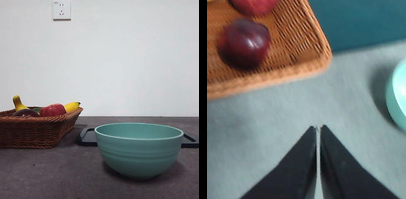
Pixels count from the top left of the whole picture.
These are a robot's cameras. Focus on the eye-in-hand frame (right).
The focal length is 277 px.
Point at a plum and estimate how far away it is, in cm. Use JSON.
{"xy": [244, 42], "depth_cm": 32.1}
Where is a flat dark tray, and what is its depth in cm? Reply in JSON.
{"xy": [363, 10], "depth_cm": 51.2}
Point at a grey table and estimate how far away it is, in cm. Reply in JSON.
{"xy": [241, 146], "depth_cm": 32.5}
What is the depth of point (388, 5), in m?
0.545
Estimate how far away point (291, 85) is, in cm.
38.7
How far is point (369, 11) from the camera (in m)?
0.517
